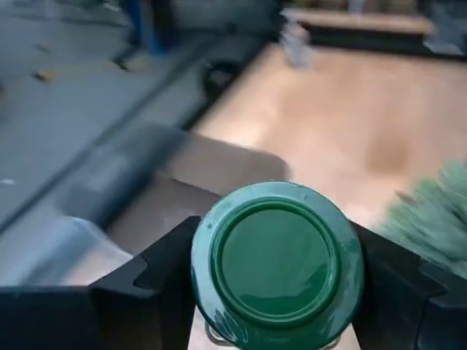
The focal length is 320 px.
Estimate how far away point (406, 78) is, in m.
0.509
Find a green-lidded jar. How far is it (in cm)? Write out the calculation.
Position in the image: (277, 258)
Endpoints: (192, 265), (362, 265)
Span in the image = 362 - 192 = 170 px
Physical span ≈ 4.2 cm
Distance = focal length × physical span / span in the image = 320 × 4.2 / 170 = 7.9 cm
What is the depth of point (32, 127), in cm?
208.5
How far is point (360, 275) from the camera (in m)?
0.077
